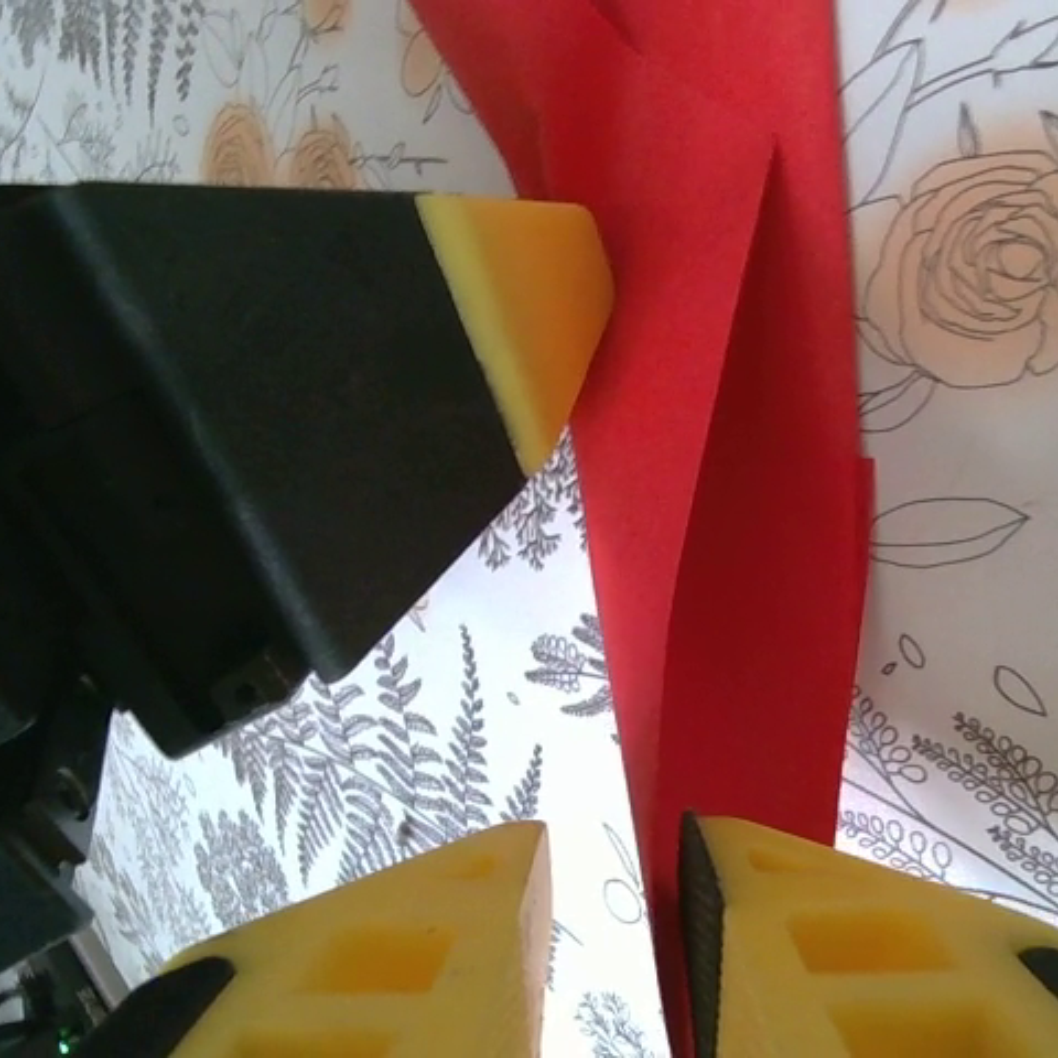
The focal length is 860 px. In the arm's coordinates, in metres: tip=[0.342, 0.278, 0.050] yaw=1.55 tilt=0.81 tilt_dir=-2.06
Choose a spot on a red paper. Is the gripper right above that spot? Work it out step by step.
Red paper: pixel (684, 115)
Where the gripper would land: (789, 766)
Offset right in the picture ~ -0.016 m
Offset up in the picture ~ 0.090 m
Picture right, in the arm's axes = (cos(yaw), sin(yaw)) = (cos(1.55), sin(1.55)) = (0.021, 1.000)
Picture up, in the arm's axes = (-sin(yaw), cos(yaw)) = (-1.000, 0.021)
Move = offset right * picture right + offset up * picture up = -0.016 * (0.021, 1.000) + 0.090 * (-1.000, 0.021) = (-0.090, -0.014) m
Goal = tip + move = (0.342, 0.278) + (-0.090, -0.014) = (0.252, 0.264) m
Distance to move = sqrt((-0.090)**2 + (-0.014)**2) = 0.091 m
Lined up (within 0.02 m)? 0.091 >= 0.02, so no
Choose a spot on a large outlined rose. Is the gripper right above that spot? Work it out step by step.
Large outlined rose: pixel (984, 296)
Where the gripper would land: (789, 766)
Offset right in the picture ~ 0.024 m
Offset up in the picture ~ 0.061 m
Picture right, in the arm's axes = (cos(yaw), sin(yaw)) = (cos(1.55), sin(1.55)) = (0.021, 1.000)
Picture up, in the arm's axes = (-sin(yaw), cos(yaw)) = (-1.000, 0.021)
Move = offset right * picture right + offset up * picture up = 0.024 * (0.021, 1.000) + 0.061 * (-1.000, 0.021) = (-0.060, 0.025) m
Goal = tip + move = (0.342, 0.278) + (-0.060, 0.025) = (0.282, 0.303) m
Distance to move = sqrt((-0.060)**2 + 0.025**2) = 0.065 m
Lined up (within 0.02 m)? 0.065 >= 0.02, so no
